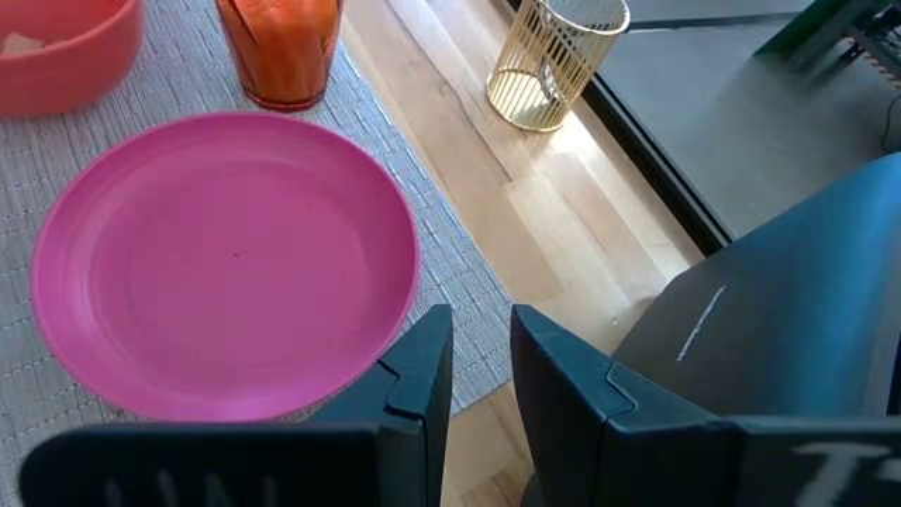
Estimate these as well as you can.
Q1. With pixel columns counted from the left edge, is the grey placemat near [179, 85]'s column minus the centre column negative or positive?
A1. negative

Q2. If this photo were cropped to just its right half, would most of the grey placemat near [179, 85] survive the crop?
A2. no

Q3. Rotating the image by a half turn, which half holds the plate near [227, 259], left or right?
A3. right

